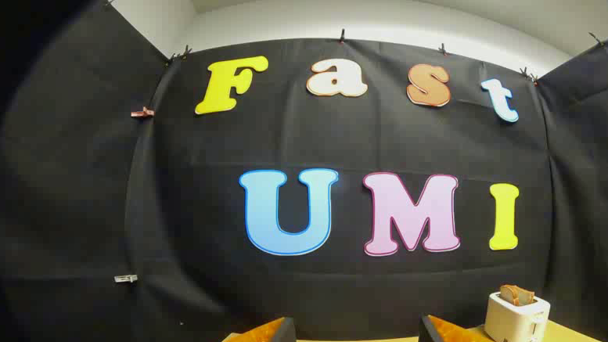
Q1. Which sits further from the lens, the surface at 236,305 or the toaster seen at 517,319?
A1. the surface at 236,305

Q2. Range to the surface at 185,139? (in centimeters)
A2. about 94.1 cm

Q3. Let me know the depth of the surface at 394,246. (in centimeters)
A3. about 74.1 cm

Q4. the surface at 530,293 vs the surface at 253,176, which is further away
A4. the surface at 253,176

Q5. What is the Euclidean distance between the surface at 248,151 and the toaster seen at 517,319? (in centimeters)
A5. about 101.7 cm

